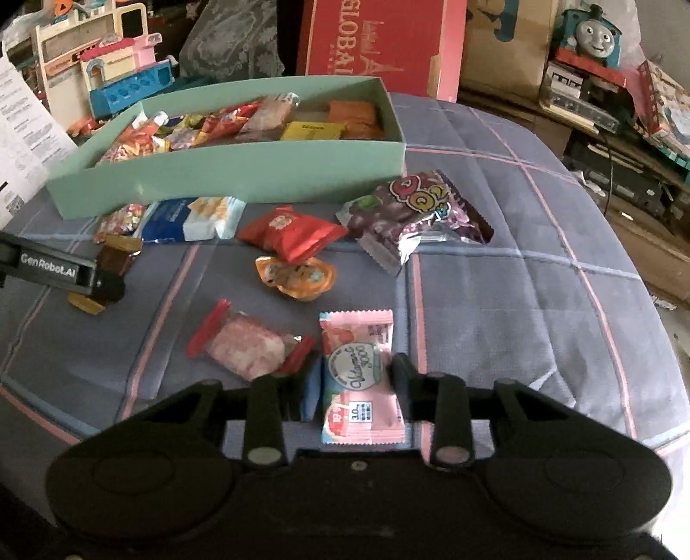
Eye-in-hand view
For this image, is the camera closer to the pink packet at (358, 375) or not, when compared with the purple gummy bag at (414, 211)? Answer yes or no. yes
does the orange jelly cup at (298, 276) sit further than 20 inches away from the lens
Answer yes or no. no
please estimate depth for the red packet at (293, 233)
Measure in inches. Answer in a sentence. Along the camera's viewing axis, the red packet at (293, 233) is 8 inches out.
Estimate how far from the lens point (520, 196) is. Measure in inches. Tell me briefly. The camera is separated from point (520, 196) by 11 inches.
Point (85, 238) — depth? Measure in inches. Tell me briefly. The scene depth at point (85, 238) is 9 inches.
